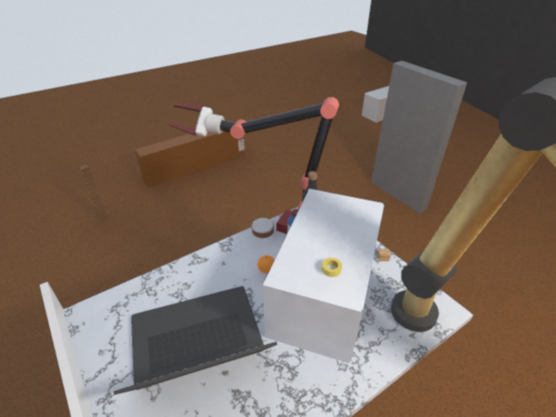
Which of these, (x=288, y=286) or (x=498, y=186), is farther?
(x=288, y=286)

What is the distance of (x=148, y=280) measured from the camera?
49.04 inches

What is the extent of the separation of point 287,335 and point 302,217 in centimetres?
34.4

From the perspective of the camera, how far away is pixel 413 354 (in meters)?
1.038

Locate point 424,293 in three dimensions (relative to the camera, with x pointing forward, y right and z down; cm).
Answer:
(99.3, 38.8, 22.5)

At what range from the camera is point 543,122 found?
2.043 feet

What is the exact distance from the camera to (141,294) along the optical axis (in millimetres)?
1198

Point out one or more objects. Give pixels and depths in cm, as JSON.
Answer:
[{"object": "can", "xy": [262, 228], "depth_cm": 139.7}, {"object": "laptop", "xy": [192, 337], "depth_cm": 106.4}, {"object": "block", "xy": [283, 221], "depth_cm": 141.5}]

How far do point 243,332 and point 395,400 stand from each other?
3.180 ft

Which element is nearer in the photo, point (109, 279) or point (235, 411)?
point (235, 411)

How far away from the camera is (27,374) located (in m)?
1.736

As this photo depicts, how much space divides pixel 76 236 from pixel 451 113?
247.7 centimetres

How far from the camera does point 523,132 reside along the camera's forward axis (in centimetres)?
65.2

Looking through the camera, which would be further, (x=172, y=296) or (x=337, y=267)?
(x=172, y=296)

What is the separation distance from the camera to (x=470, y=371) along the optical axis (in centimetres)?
174.8

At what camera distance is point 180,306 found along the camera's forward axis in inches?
45.24

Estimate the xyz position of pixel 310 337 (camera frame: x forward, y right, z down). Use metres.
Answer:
(1.003, 0.087, 0.346)

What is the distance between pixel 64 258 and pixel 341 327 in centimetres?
202.5
